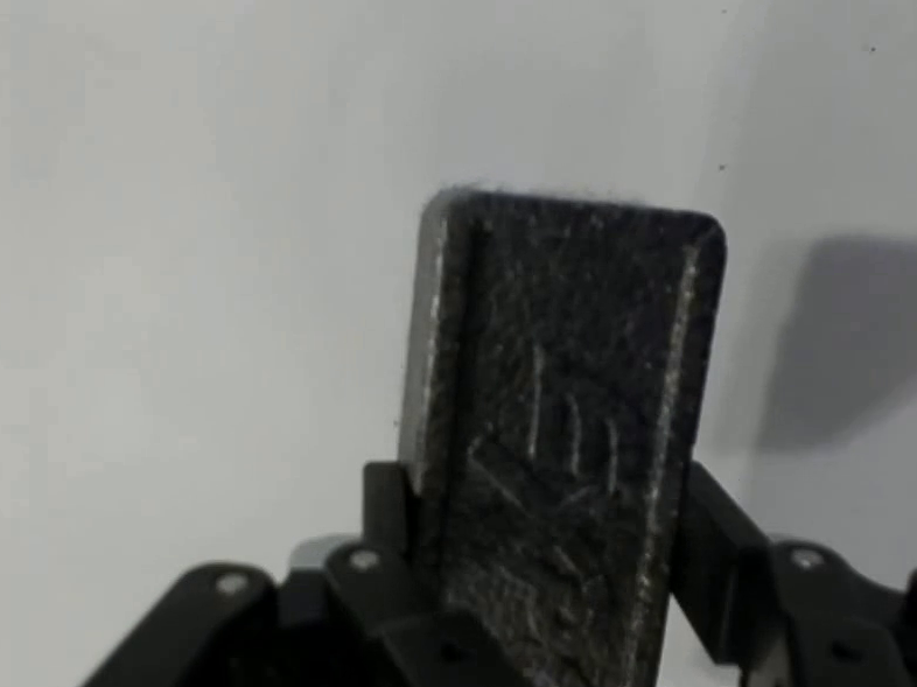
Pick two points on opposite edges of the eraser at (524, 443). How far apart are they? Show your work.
Real span ≈ 5.1 cm
Endpoints: (402, 430), (687, 461)
Span in the image = √((687 − 402)² + (461 − 430)²) = 287 px
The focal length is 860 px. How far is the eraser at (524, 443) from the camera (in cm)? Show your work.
Depth = focal length × real span ÷ span in the image = 860 × 5.1 ÷ 287 = 15.3 cm
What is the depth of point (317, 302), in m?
0.23
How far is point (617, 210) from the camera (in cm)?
14.9
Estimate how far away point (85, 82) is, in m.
0.22
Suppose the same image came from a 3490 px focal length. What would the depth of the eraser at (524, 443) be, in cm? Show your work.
Depth = focal length × real span ÷ span in the image = 3490 × 5.1 ÷ 287 = 62.0 cm
